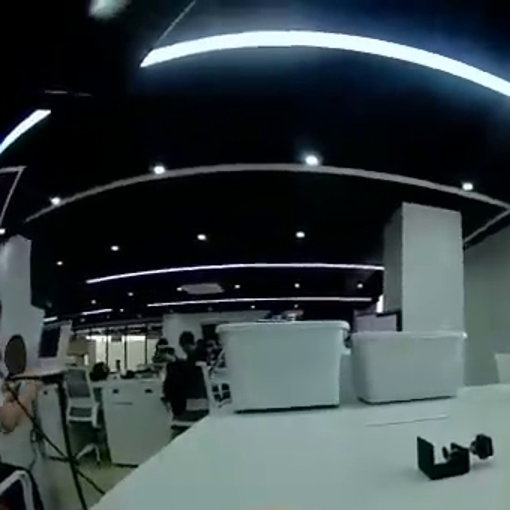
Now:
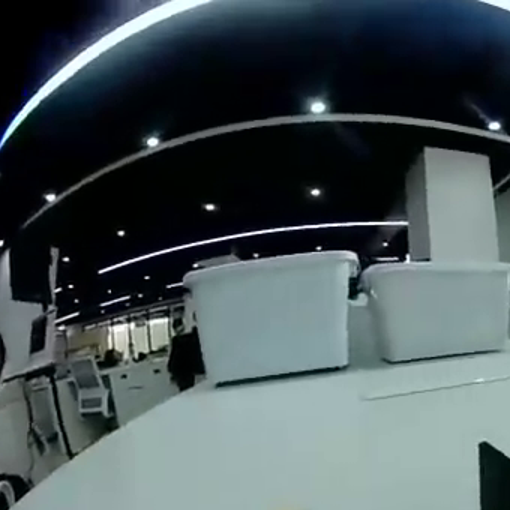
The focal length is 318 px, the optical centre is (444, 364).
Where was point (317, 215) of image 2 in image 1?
[301, 255]
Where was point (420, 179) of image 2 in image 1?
[398, 231]
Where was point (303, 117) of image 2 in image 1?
[298, 167]
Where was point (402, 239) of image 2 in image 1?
[377, 282]
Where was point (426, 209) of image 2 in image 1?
[401, 258]
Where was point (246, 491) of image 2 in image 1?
[311, 463]
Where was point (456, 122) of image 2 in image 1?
[433, 180]
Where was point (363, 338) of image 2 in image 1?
[347, 382]
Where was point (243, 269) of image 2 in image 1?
[266, 328]
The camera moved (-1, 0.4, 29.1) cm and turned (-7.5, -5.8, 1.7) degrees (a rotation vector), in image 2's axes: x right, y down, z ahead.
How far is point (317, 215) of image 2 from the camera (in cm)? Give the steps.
Match in image 1: (301, 255)
Lens distortion: too large to triangulate
Depth by eye ≈ 446.1 cm
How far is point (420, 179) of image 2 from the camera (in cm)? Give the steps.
Match in image 1: (398, 231)
Lens distortion: too large to triangulate
Depth by eye ≈ 287.4 cm
